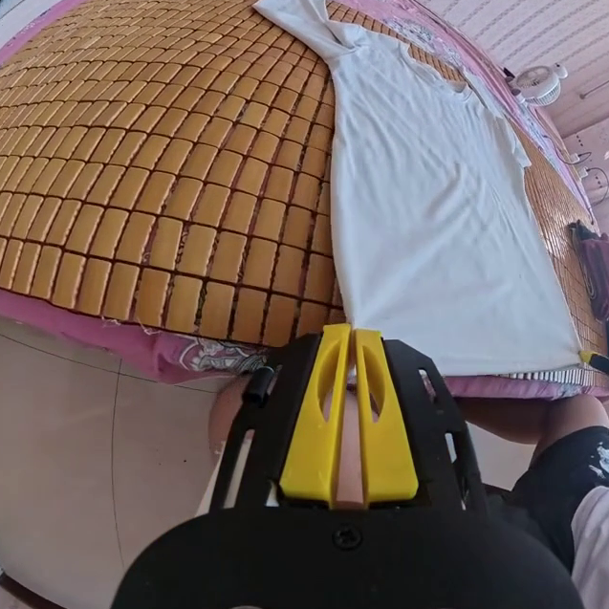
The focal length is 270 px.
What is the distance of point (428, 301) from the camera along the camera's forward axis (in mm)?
236

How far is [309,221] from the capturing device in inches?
8.51

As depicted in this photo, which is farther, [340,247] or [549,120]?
[549,120]

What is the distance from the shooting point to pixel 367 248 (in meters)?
0.225

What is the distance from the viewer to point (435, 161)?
30.7cm

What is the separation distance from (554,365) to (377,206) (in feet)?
1.195

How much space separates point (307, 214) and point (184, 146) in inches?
4.83

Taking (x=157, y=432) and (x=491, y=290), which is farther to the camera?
(x=157, y=432)

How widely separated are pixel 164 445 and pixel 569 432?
2.829 ft

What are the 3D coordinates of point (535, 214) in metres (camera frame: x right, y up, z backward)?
(0.480, 0.207, -0.415)

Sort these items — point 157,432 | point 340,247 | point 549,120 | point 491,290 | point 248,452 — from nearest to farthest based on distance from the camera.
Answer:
point 248,452, point 340,247, point 491,290, point 157,432, point 549,120

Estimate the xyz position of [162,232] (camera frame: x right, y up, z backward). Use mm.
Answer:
(-103, 51, -178)

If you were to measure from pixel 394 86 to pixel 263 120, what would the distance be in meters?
0.263

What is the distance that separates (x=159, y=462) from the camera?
520mm

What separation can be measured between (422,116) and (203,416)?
73.2 cm

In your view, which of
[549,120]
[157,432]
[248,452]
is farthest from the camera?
[549,120]

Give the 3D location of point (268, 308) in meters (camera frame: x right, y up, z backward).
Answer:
(-0.026, -0.002, -0.191)

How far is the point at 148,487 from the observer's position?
1.615 ft

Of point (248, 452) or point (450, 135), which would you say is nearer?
point (248, 452)

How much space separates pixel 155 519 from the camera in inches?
18.45

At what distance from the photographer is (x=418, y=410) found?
0.072 meters

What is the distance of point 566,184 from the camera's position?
66.5 cm
